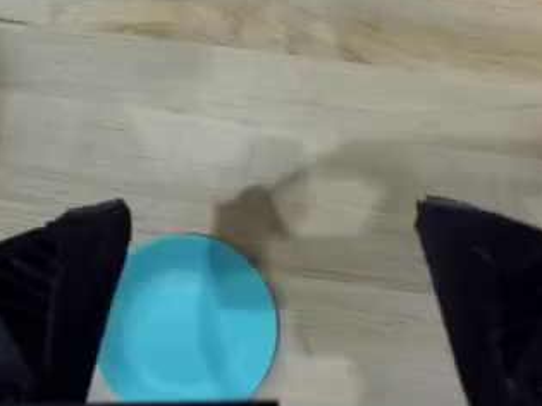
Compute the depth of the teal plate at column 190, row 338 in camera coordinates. 393 millimetres
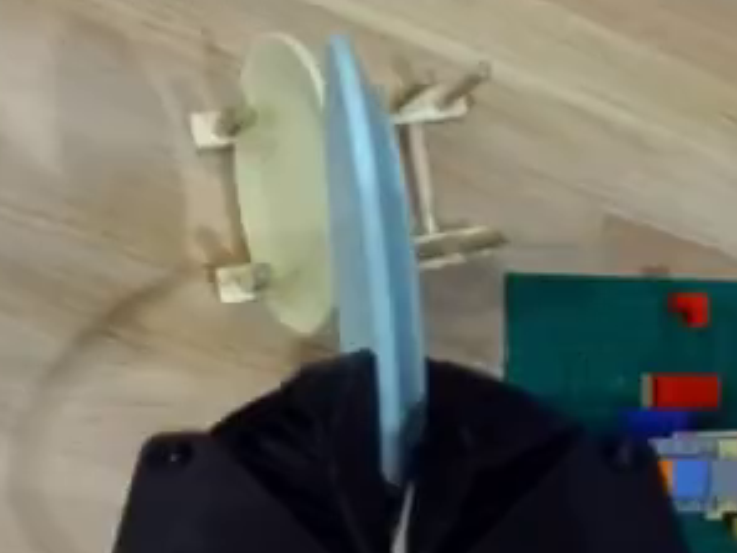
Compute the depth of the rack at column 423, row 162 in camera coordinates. 432 millimetres
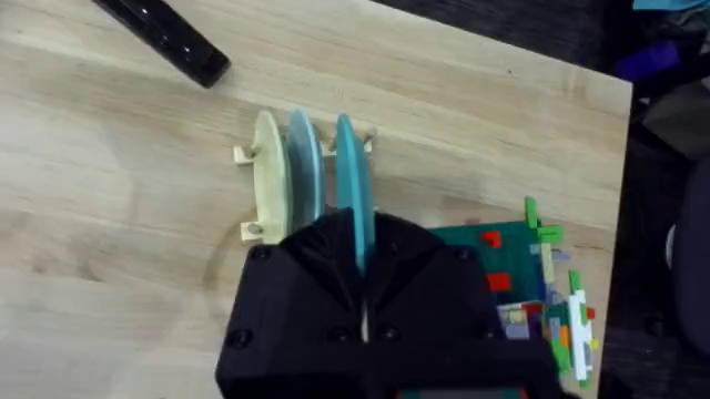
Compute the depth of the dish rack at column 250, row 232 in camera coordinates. 362 millimetres
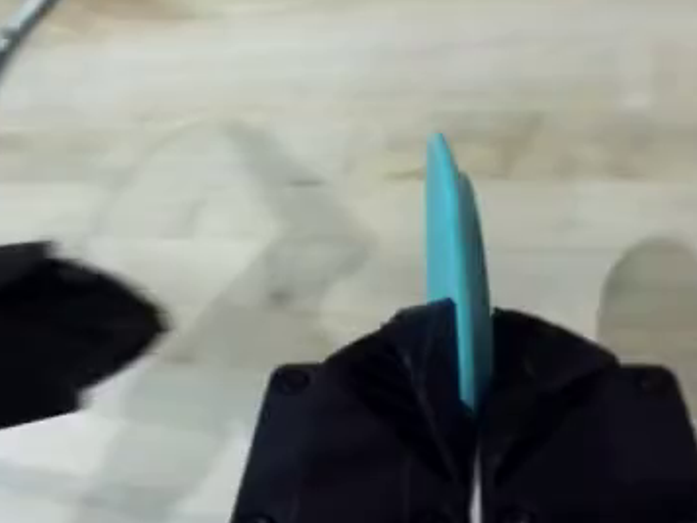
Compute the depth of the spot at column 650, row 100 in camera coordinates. 414 millimetres
